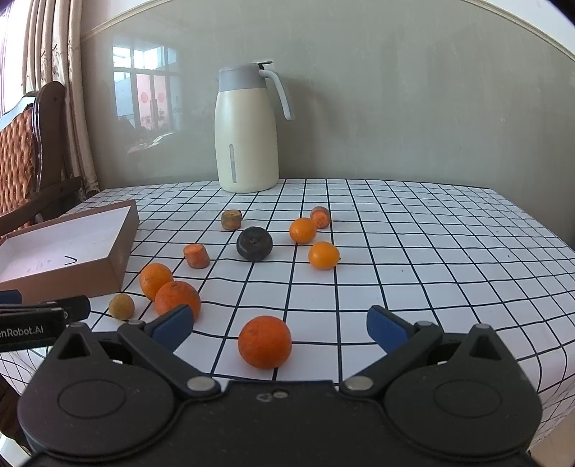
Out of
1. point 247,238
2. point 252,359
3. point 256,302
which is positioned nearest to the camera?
point 252,359

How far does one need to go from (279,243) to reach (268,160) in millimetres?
248

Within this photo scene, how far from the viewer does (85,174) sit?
0.664 m

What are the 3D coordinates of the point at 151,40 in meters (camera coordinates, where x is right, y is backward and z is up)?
(-0.358, -0.503, 0.557)

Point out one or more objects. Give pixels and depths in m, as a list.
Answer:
- checked tablecloth (413, 259): 0.302 m
- orange (265, 342): 0.170 m

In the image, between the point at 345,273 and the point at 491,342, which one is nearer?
the point at 491,342

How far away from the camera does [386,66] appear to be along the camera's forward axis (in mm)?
491

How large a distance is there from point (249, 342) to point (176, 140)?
0.634 m

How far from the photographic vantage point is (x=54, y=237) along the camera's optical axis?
1.223ft

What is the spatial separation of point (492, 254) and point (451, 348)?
0.322 metres

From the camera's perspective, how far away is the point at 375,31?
45.0 cm

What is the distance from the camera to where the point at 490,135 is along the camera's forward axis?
0.513 metres

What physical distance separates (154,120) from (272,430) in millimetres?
768

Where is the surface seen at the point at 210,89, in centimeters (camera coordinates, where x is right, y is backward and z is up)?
(-18.0, -56.8, 38.3)

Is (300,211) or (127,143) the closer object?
(300,211)

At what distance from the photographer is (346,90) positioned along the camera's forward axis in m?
0.536

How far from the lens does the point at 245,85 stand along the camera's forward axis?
1.471 ft

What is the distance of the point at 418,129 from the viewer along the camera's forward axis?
1.801 feet
